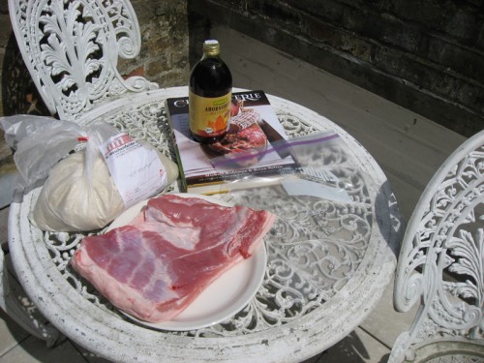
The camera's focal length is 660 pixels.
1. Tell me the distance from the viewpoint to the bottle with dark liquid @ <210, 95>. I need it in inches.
43.5 in
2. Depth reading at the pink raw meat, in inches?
39.2 in
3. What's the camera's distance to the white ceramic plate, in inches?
38.4 in
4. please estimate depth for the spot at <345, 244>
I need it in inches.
42.1 in
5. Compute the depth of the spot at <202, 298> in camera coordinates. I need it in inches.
38.2 in
